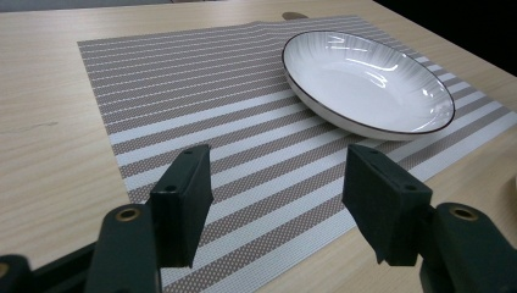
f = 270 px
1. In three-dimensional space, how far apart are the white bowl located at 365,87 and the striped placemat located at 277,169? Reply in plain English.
About 17.8 centimeters.
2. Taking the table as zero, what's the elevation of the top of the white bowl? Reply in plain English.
It reaches 3.4 centimeters.
